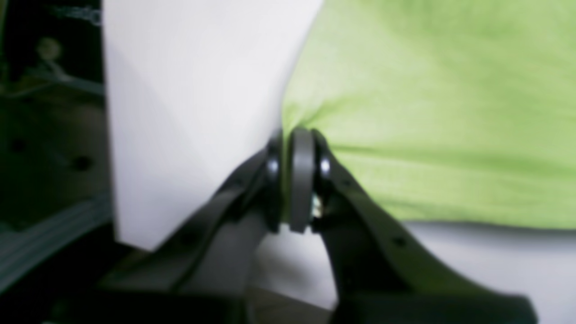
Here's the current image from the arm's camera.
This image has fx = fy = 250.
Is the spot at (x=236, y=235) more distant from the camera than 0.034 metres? Yes
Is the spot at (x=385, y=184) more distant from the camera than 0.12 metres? Yes
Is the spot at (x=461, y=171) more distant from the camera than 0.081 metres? Yes
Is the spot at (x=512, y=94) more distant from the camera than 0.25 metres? No
